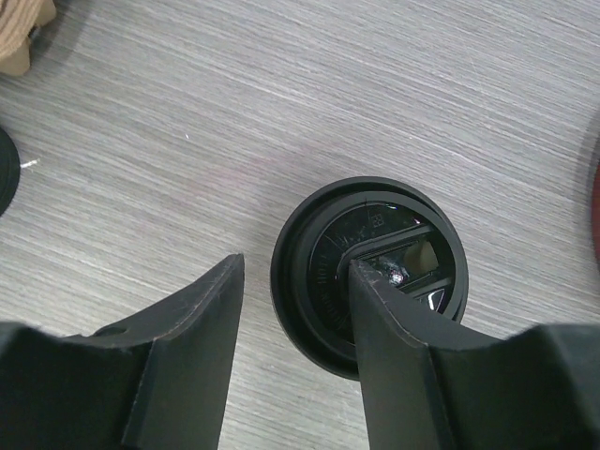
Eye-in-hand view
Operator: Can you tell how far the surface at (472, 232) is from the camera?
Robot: 26.5 centimetres, roughly.
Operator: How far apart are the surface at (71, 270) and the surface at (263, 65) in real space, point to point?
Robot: 19.5 centimetres or so.
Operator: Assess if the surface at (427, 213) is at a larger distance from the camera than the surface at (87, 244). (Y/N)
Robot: N.
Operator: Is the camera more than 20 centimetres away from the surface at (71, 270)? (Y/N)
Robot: Y.
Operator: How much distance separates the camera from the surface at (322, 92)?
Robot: The camera is 27.1 centimetres from the surface at (322, 92).
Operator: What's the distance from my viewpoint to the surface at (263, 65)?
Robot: Roughly 27.0 centimetres.
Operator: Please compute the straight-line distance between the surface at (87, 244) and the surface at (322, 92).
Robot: They're about 19.5 centimetres apart.
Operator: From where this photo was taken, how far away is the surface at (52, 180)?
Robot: About 24.6 centimetres from the camera.
